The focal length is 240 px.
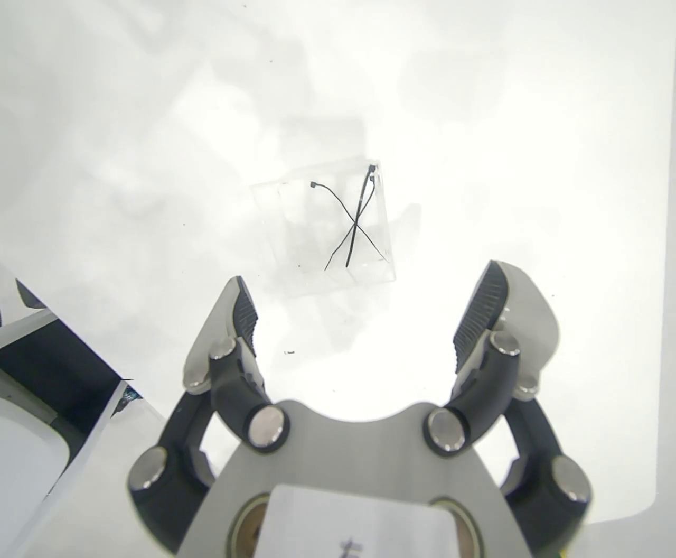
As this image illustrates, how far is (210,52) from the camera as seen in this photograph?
16.7 cm

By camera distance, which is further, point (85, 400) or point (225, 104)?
point (85, 400)

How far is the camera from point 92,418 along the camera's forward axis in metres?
0.49

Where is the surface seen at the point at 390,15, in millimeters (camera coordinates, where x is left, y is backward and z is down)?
(-22, -161, -167)

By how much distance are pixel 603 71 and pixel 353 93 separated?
0.607 ft

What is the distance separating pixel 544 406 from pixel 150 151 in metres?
0.49

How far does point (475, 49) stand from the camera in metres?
0.17

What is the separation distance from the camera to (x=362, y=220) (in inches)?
8.29

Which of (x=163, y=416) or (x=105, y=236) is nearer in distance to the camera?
(x=105, y=236)

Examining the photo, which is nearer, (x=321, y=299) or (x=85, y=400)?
(x=321, y=299)

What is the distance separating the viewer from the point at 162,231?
21.4cm

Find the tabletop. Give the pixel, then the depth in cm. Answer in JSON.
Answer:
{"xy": [527, 157], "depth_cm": 19.3}

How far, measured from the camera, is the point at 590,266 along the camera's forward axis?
22.6 centimetres

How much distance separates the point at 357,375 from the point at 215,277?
0.19 meters

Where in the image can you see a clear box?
(294,211)

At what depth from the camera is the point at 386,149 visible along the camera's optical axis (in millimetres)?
190

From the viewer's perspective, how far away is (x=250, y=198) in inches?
8.01

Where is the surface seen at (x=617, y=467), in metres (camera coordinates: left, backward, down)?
(-0.369, -0.332, 0.295)

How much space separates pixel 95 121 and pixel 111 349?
237 mm
